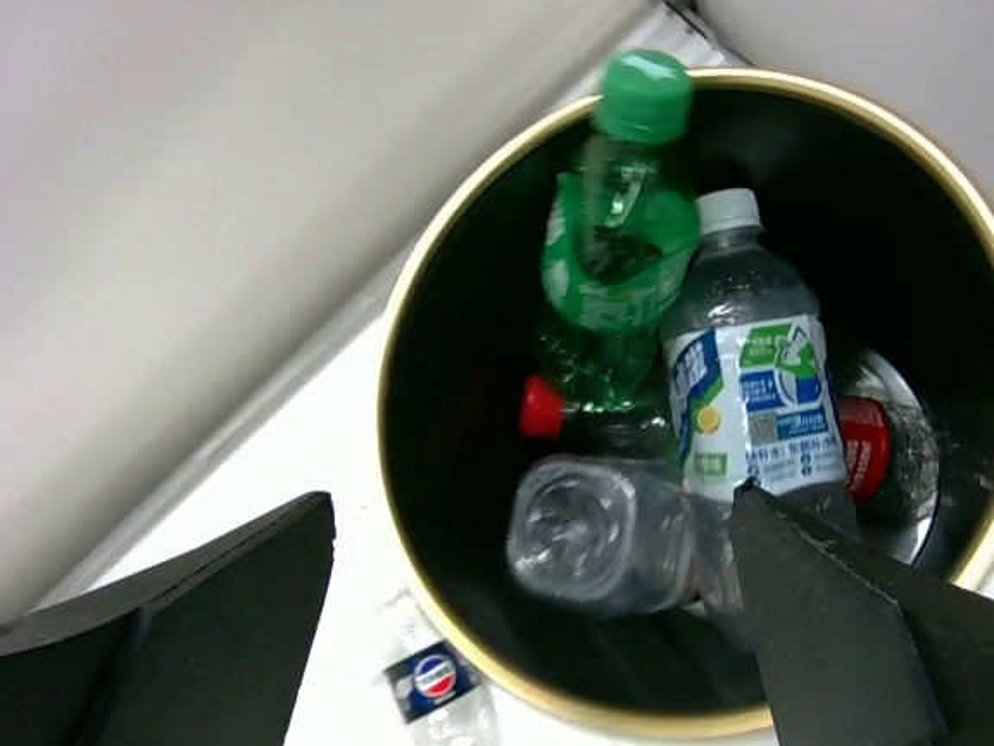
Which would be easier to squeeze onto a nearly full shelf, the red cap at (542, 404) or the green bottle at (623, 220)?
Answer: The red cap.
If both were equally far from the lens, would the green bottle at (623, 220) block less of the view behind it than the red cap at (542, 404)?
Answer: No.
